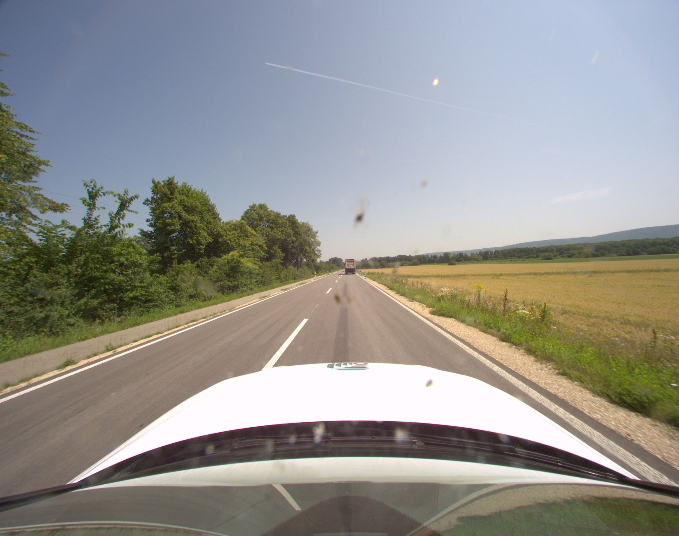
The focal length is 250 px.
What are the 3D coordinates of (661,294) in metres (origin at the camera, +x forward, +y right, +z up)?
(12.98, 16.20, -1.40)

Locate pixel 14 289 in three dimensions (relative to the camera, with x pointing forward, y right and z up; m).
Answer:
(7.62, -9.90, -0.67)

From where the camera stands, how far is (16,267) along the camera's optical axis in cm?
820

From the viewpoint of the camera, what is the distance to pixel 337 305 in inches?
409

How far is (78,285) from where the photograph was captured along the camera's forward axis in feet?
30.2

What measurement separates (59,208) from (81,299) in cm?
324

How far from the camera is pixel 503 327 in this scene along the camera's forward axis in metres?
6.00

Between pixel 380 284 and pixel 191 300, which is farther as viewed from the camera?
pixel 380 284

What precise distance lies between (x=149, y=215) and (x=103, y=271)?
45.4 feet

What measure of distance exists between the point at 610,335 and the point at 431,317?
3877 millimetres

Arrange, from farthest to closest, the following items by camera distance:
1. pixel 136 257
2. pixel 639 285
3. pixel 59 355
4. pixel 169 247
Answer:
pixel 169 247 → pixel 639 285 → pixel 136 257 → pixel 59 355

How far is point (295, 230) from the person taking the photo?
5274 cm

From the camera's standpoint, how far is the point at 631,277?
2326cm

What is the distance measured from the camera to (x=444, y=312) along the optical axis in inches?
324

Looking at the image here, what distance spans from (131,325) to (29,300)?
106 inches

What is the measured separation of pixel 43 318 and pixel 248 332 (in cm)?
746

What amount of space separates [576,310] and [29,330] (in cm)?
1845

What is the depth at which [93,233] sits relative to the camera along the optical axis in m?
9.64

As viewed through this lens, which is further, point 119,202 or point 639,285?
point 639,285

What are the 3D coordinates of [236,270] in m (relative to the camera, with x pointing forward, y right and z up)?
(20.93, -8.85, -0.35)

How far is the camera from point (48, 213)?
8.75 m

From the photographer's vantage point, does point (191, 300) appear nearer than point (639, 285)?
Yes

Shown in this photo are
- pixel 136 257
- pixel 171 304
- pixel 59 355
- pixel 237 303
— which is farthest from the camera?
pixel 237 303
